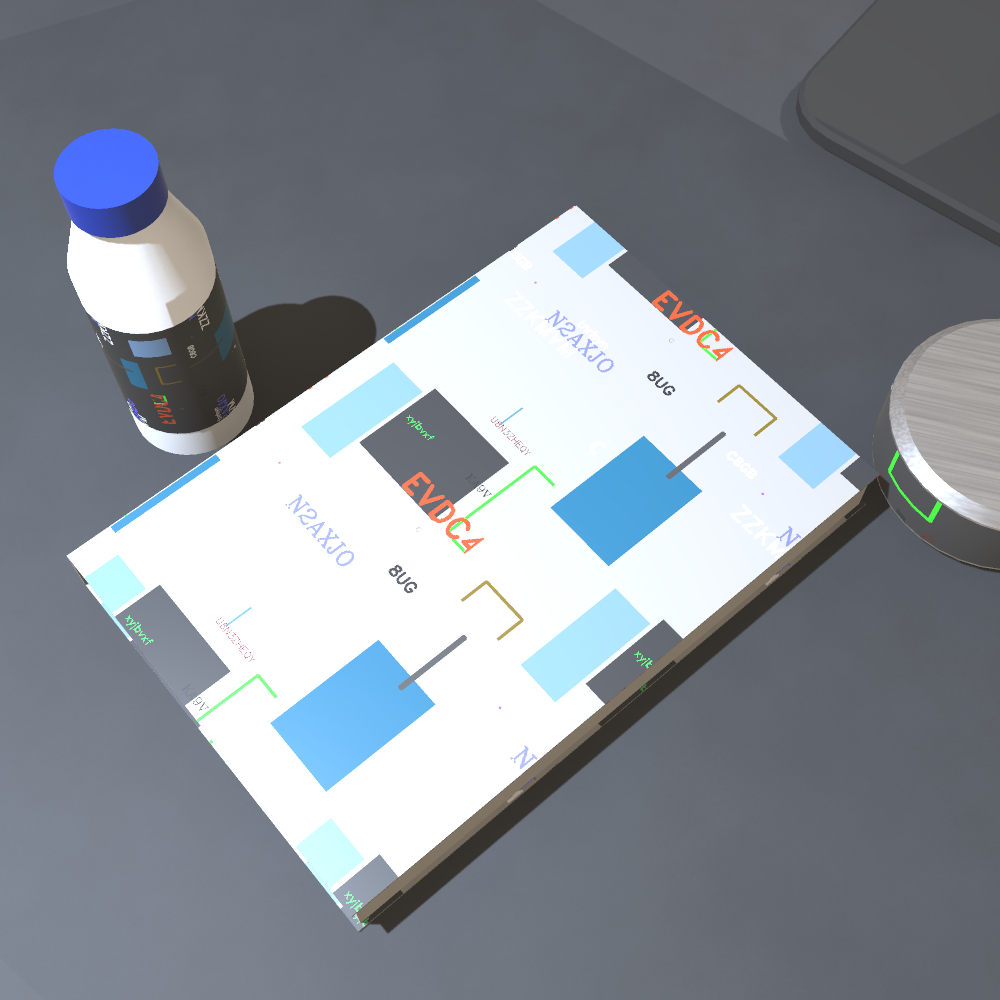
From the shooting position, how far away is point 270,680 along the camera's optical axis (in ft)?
1.467

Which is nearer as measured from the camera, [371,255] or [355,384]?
[355,384]

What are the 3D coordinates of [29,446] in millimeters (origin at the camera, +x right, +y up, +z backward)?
(-170, 19, -514)

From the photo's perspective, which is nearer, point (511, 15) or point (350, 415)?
point (350, 415)

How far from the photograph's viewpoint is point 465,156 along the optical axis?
576 mm

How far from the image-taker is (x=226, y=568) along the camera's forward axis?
466 millimetres

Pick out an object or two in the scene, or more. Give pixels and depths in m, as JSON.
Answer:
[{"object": "book", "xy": [468, 552], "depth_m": 0.468}]

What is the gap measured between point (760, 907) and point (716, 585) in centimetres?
10.1

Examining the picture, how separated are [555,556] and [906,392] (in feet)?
0.432

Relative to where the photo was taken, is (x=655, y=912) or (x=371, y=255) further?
(x=371, y=255)

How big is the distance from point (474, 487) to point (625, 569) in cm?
5.8

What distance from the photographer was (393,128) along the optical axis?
0.584 meters

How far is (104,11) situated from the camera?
24.29 inches

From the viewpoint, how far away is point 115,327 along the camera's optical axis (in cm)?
44.4

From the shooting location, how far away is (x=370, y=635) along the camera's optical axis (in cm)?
45.4

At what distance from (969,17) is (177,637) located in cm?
41.3

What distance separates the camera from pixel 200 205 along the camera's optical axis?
1.856 ft

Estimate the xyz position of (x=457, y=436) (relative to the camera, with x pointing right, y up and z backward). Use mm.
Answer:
(-15, 22, -489)
